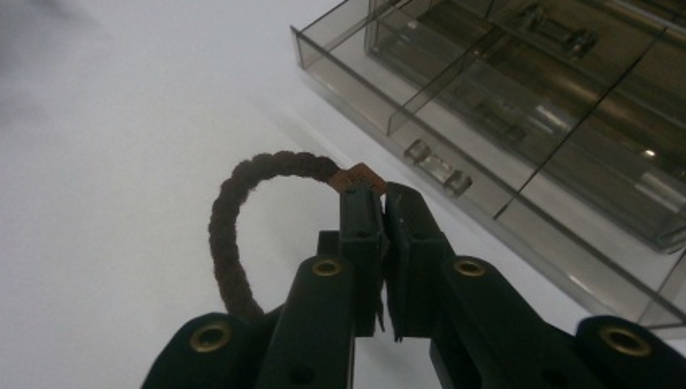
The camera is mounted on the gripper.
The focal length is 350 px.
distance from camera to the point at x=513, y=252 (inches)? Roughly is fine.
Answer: 8
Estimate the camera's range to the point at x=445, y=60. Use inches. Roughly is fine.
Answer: 9
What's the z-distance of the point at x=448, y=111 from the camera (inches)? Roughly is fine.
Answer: 10
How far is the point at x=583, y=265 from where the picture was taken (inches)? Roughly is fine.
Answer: 6
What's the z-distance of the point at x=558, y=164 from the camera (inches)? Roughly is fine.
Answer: 9
